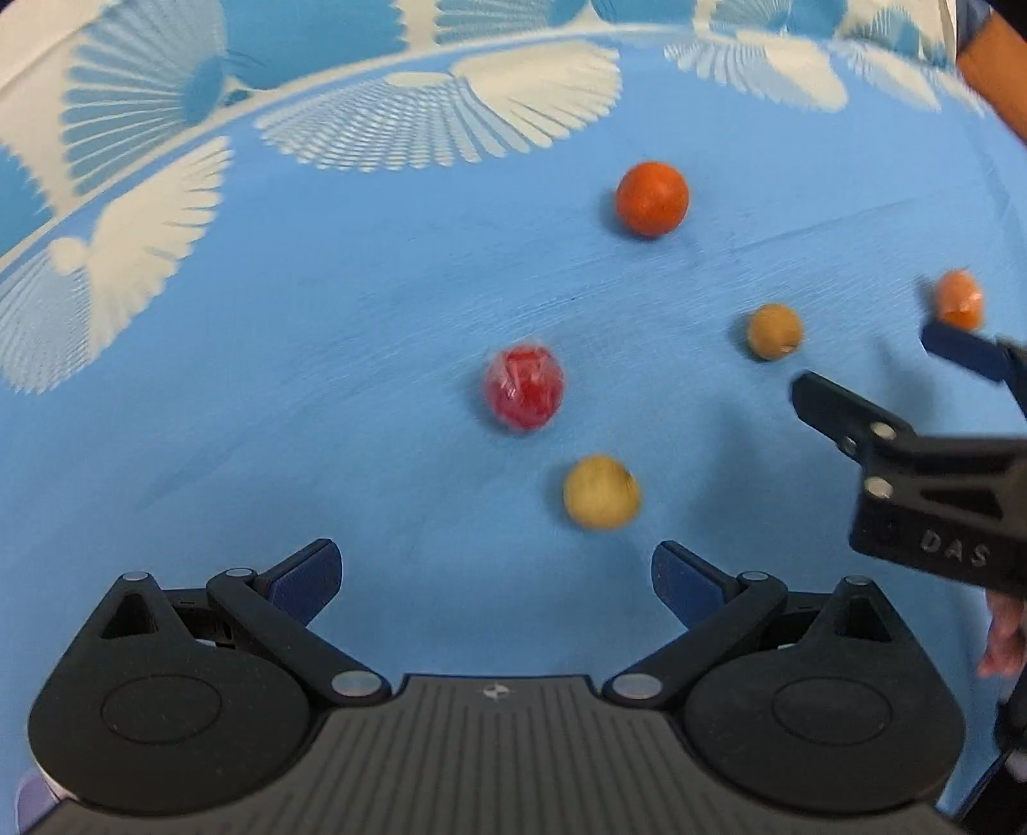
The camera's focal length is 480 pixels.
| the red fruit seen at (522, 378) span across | 2.8 cm |
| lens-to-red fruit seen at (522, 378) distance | 16.0 cm |
